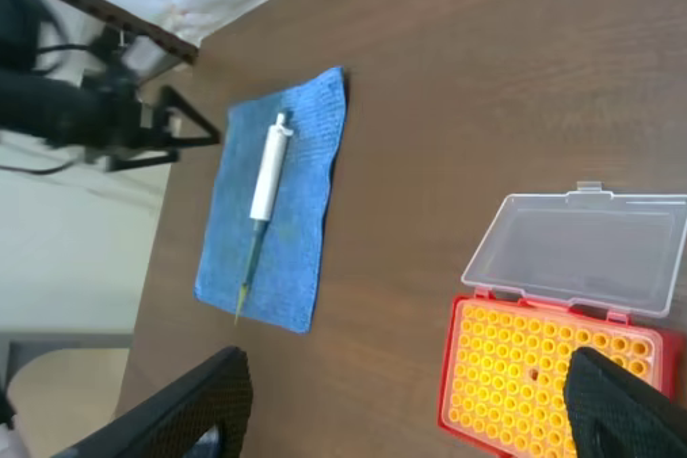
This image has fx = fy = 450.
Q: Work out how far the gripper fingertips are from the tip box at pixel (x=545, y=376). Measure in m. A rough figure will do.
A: About 0.17 meters.
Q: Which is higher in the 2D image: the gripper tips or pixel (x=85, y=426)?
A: In the 2D image, the gripper tips appear higher than pixel (x=85, y=426).
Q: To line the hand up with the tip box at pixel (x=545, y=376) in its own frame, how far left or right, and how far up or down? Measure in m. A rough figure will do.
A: Go 0.07 meters right and 0.11 meters down.
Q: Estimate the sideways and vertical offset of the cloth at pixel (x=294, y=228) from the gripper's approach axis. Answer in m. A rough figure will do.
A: It's 0.14 meters left and 0.18 meters down.
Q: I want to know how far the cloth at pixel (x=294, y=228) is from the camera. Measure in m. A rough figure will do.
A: Close to 0.53 meters.
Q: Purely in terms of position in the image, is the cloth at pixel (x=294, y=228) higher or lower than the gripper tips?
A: The cloth at pixel (x=294, y=228) is higher in the image.
